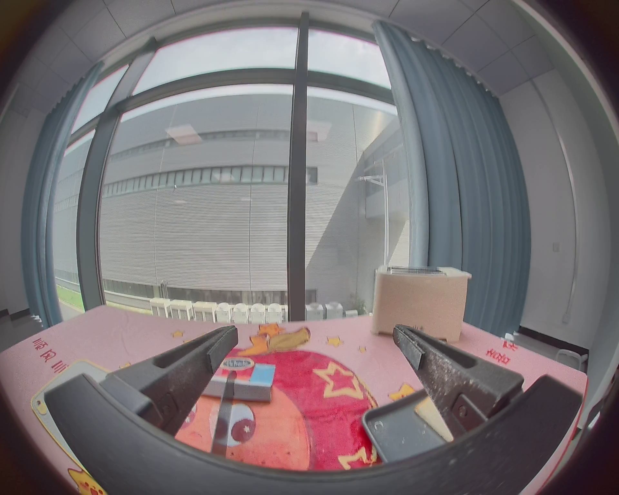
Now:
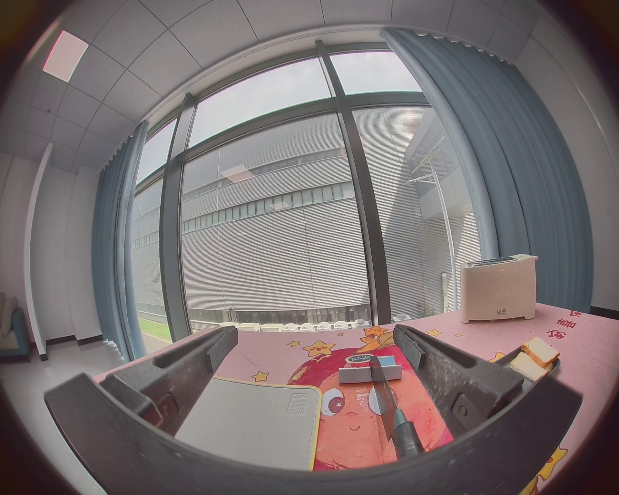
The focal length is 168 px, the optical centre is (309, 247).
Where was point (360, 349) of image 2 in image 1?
[243, 351]
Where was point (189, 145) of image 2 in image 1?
[133, 92]
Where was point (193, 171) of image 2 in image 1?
[130, 124]
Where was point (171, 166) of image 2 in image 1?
[107, 115]
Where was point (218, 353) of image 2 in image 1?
on the gripper
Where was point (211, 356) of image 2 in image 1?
on the gripper
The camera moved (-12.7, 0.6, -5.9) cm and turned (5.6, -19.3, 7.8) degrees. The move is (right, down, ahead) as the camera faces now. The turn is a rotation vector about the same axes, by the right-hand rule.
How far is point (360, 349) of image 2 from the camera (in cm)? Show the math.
In image 1: (243, 351)
Lens distortion: too large to triangulate
Depth ~ 36.6 cm
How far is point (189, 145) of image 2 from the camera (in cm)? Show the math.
In image 1: (133, 92)
Lens distortion: too large to triangulate
Depth ~ 124.2 cm
